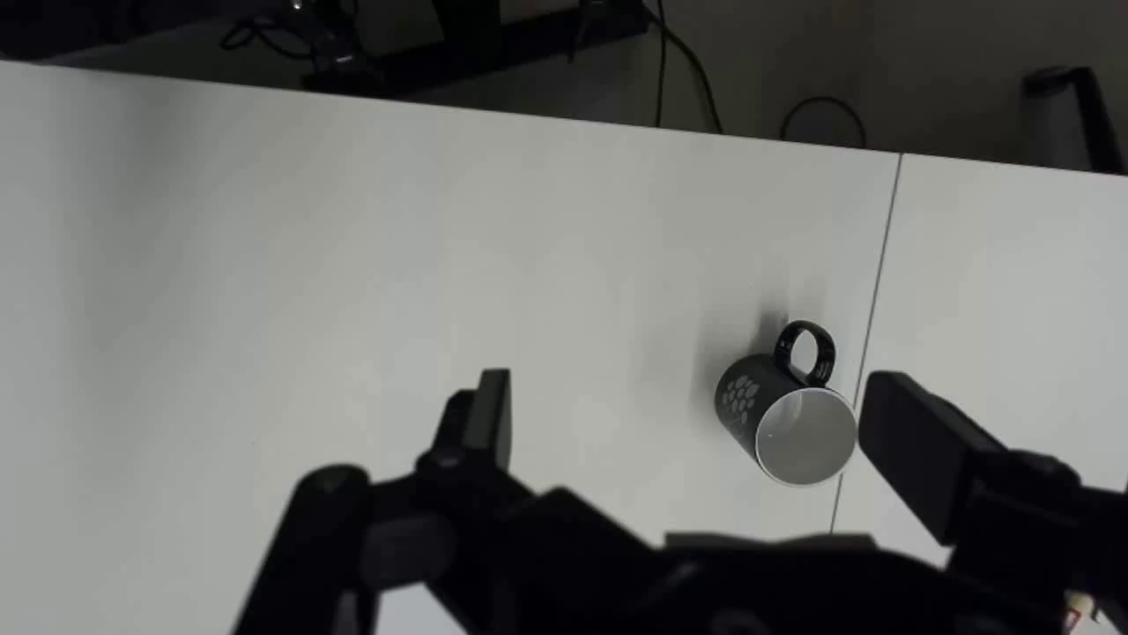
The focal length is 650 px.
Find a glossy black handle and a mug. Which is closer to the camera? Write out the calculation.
Glossy black handle: pixel (816, 377), depth ≈ 51.8 cm
Mug: pixel (789, 420), depth ≈ 59.3 cm
Depths: 51.8 < 59.3
Closer to the camera: glossy black handle
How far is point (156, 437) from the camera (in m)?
0.56
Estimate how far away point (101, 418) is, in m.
0.56
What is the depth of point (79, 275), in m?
0.53
